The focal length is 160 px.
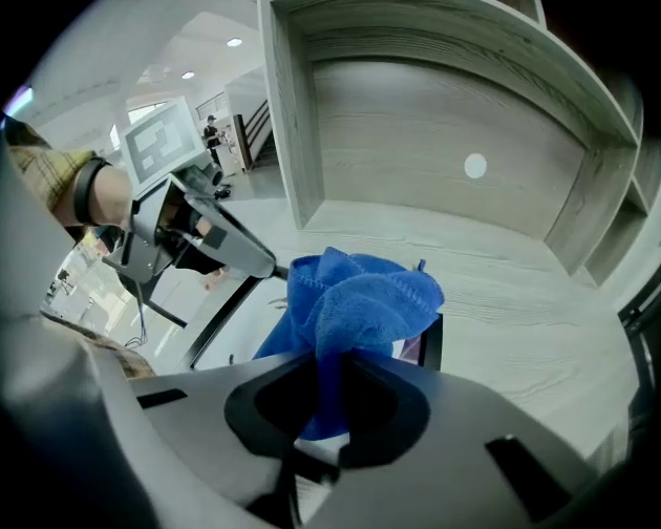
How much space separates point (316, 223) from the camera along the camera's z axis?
0.271 m

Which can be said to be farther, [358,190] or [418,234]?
[358,190]

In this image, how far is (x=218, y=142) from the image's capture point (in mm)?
2409

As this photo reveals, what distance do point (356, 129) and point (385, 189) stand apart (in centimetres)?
12.9

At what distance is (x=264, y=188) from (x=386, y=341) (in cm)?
243.0

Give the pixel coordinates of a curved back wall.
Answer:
(448,131)

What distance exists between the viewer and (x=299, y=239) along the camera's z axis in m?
0.238

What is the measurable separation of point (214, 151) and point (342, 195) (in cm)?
396.3

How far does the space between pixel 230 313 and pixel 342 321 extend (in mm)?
124

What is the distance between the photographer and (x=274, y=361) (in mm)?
77

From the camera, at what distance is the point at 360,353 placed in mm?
89

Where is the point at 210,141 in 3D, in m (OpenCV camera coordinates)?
(-2.552, -2.622, 2.377)

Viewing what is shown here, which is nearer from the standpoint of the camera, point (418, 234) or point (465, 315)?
point (465, 315)

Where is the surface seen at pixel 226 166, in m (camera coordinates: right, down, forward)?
(-2.237, -2.106, 2.725)

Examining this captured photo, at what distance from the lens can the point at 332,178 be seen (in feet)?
1.011

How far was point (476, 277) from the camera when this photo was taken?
0.164m

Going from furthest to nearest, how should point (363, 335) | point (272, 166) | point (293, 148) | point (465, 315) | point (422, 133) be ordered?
point (272, 166) → point (422, 133) → point (293, 148) → point (465, 315) → point (363, 335)

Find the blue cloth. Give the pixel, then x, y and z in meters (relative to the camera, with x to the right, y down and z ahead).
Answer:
(355, 305), at (0.015, 0.026, 0.095)

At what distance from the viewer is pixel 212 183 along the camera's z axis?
133 millimetres
